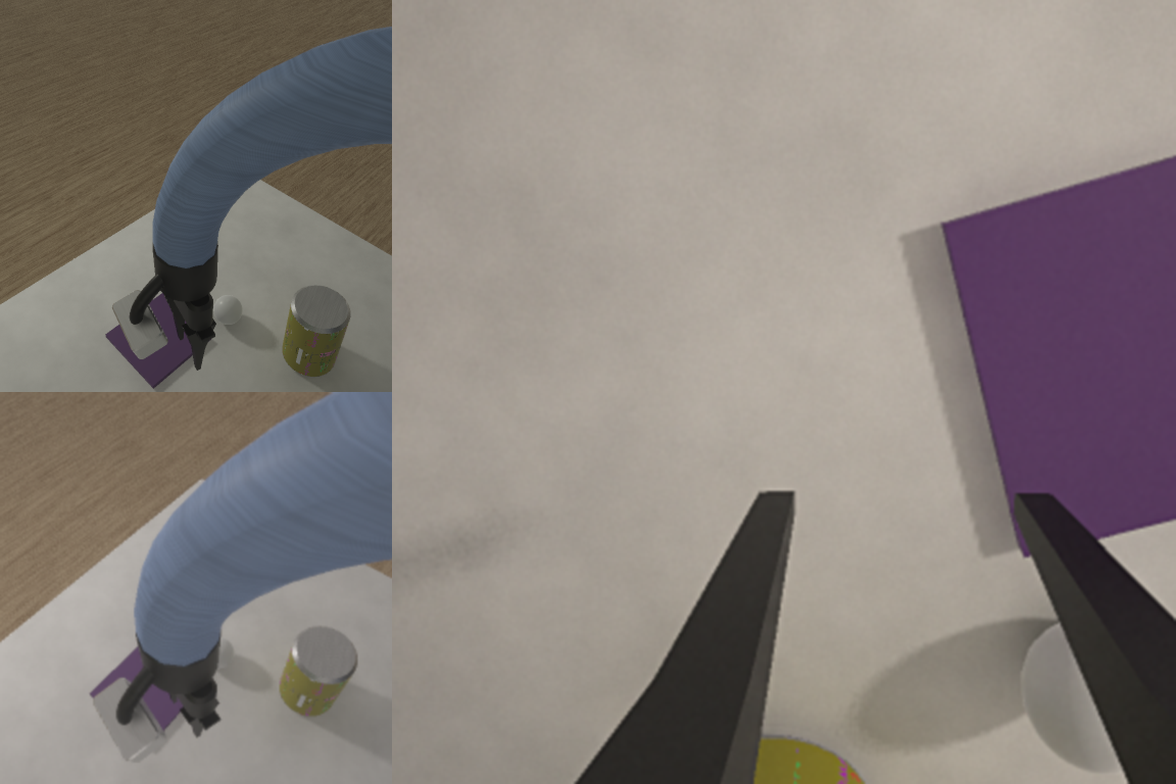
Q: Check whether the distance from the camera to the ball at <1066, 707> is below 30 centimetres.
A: Yep
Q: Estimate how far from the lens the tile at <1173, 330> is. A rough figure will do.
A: 17 centimetres
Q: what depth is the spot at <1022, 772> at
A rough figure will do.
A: 23 centimetres
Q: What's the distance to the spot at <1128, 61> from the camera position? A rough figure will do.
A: 15 centimetres
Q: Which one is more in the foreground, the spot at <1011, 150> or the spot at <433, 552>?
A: The spot at <1011, 150>
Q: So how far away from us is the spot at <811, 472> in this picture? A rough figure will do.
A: 20 centimetres
